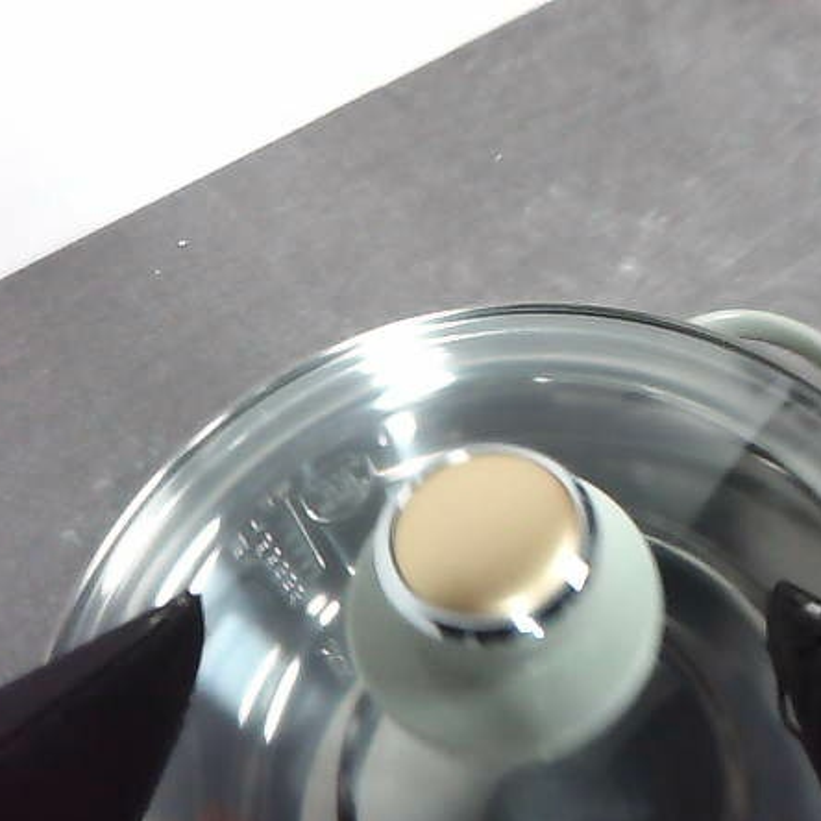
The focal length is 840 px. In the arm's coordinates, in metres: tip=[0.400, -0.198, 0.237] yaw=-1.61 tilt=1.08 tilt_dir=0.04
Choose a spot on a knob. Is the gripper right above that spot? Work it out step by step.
Knob: at (500, 603)
Spot straight below the gripper: (522, 741)
Gap right in the image ≈ -0.001 m
Gap up in the image ≈ 0.018 m
Image right, in the arm's axes = (cos(yaw), sin(yaw)) = (cos(-1.61), sin(-1.61)) = (-0.039, -0.999)
Image up, in the arm's axes = (-sin(yaw), cos(yaw)) = (0.999, -0.039)
Move = gap right × image right + gap up × image up = -0.001 × (-0.039, -0.999) + 0.018 × (0.999, -0.039) = (0.018, 0.000) m
New position = tip + move = (0.400, -0.198) + (0.018, 0.000) = (0.418, -0.198) m
Distance to move = √(0.018² + 0.000²) = 0.018 m
Lined up (within 0.02 m)? 0.018 < 0.02, so yes
